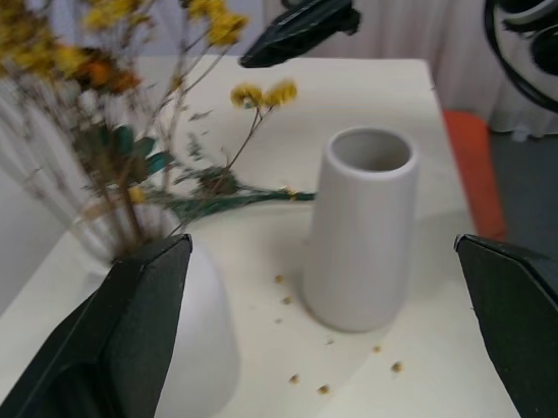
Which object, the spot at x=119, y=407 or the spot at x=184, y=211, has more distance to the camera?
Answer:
The spot at x=184, y=211.
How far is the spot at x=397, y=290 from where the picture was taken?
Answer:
Around 11.2in.
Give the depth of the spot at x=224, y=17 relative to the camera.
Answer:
Around 7.4in.
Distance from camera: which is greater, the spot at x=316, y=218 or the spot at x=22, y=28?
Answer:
The spot at x=316, y=218.
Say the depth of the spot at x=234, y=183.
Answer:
Around 16.2in.
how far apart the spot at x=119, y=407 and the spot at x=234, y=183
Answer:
Around 13.9in.
